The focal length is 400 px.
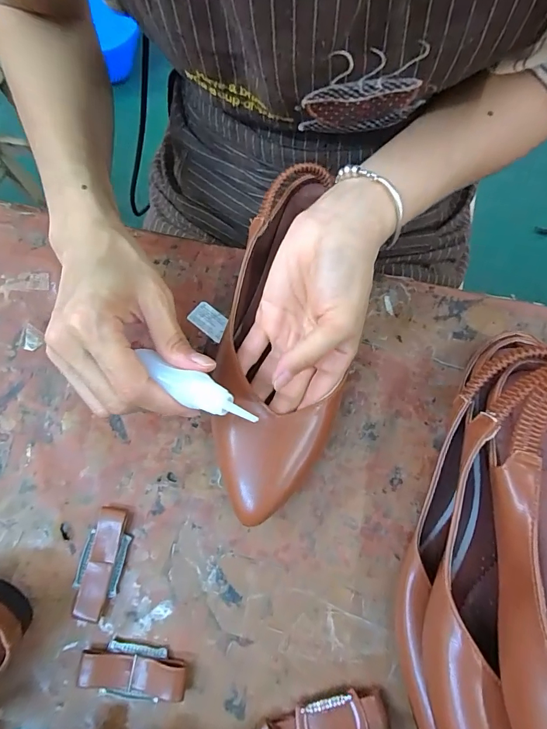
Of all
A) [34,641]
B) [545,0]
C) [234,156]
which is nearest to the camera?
[545,0]

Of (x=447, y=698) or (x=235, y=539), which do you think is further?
(x=235, y=539)

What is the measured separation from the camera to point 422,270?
1.313ft

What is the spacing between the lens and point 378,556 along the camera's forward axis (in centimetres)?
26.4

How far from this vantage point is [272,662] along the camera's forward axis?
0.813ft

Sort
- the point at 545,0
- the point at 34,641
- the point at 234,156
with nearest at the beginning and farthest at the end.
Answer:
the point at 545,0 < the point at 34,641 < the point at 234,156

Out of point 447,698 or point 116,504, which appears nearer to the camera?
point 447,698

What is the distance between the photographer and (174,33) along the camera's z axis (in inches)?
9.35

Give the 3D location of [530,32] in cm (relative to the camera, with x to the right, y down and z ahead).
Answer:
(13.4, -17.2, 20.8)

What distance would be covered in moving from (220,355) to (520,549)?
0.666 feet

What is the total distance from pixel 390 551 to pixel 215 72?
0.33 m

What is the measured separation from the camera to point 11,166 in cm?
102.2

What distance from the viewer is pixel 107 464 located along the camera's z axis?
0.29 metres

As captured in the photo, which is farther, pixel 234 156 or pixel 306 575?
pixel 234 156

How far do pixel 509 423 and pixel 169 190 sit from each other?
37.4cm

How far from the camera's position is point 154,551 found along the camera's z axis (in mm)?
270

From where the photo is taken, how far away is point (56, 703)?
247 millimetres

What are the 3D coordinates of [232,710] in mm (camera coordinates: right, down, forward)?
(-25, 209, 242)

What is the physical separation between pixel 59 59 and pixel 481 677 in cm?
44.0

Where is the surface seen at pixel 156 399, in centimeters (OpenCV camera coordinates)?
(-6.3, 1.9, 21.5)

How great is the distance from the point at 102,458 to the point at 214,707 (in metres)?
0.17

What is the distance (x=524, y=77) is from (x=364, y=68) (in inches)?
4.54

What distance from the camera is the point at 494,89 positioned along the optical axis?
0.26 metres
